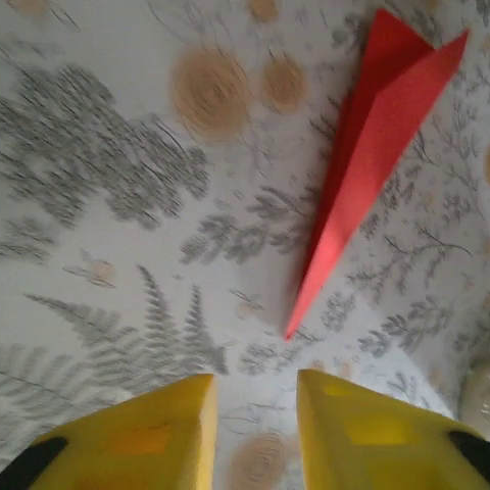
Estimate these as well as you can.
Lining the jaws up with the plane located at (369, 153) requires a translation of 6.2cm right and 2.3cm up.
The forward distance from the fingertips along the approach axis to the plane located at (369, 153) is 14.4cm.
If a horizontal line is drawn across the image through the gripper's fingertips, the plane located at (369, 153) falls above it.
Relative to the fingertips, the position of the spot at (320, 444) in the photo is lower.
